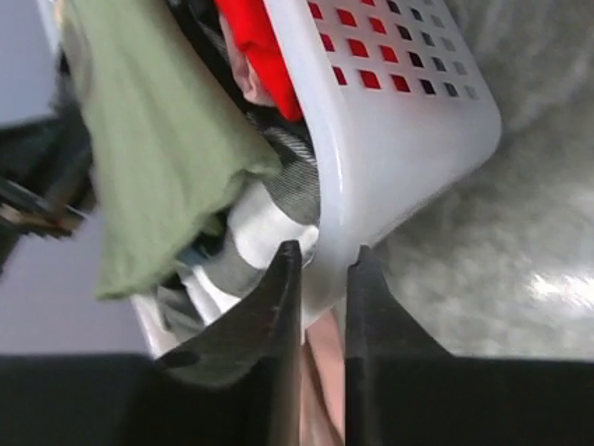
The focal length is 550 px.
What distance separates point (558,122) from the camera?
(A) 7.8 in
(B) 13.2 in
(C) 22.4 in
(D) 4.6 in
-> (A)
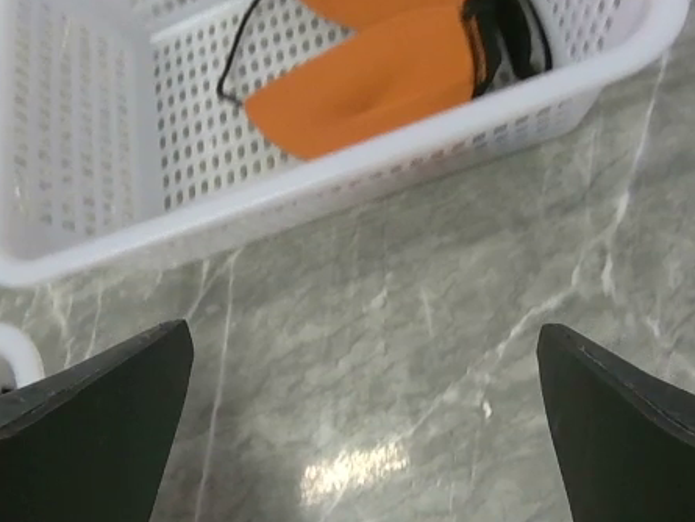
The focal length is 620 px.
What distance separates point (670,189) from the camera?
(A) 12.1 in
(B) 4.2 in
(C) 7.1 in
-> (A)
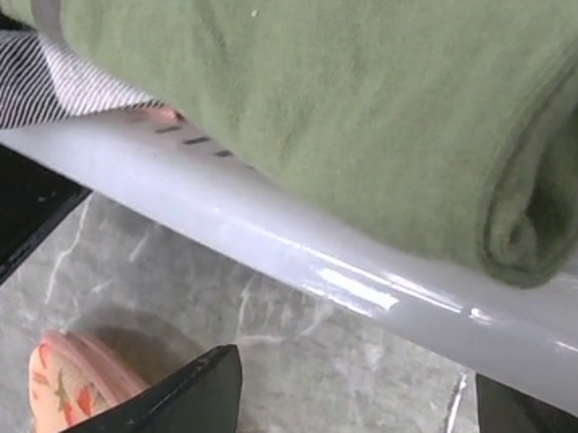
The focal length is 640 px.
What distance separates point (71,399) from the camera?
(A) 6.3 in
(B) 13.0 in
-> (B)
